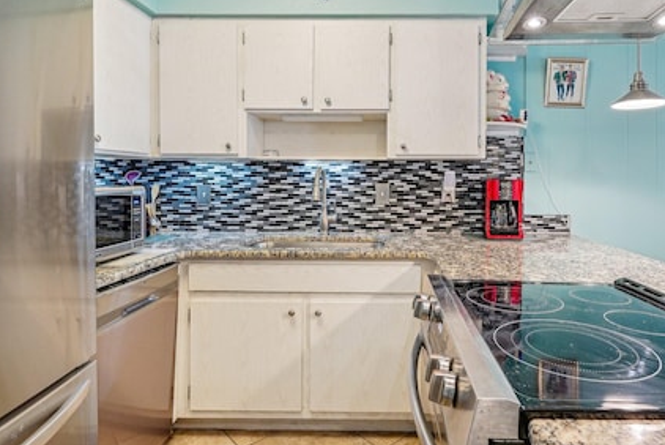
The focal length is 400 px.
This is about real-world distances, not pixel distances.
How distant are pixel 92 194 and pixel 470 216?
6.08ft

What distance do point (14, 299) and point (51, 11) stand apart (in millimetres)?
660

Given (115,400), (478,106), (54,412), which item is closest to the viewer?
(54,412)

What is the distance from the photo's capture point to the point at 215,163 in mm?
2498

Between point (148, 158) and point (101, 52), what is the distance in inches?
23.5

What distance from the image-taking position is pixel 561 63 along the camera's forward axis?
7.19 feet

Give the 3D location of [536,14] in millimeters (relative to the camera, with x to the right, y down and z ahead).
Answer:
(611, -620, 1072)

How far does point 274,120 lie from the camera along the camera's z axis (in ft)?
8.04

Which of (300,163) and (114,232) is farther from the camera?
(300,163)

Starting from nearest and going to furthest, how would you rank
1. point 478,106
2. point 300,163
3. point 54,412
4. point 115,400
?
point 54,412 < point 115,400 < point 478,106 < point 300,163

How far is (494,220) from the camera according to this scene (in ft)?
6.85

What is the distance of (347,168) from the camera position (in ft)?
7.86

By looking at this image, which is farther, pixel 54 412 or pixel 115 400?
pixel 115 400

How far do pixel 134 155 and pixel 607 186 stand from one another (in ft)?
8.82

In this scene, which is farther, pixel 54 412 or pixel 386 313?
pixel 386 313

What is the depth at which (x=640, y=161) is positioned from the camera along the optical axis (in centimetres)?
221

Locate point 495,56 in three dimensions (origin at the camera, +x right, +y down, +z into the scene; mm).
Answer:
(964, -980, 2169)

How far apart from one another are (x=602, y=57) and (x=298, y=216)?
2.09 meters

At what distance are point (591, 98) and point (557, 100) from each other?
0.71 ft

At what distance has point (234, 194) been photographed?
8.24ft

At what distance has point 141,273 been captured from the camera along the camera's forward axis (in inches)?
68.3

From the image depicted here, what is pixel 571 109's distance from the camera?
88.3 inches

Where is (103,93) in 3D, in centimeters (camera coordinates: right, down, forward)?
(-101, -59, 193)
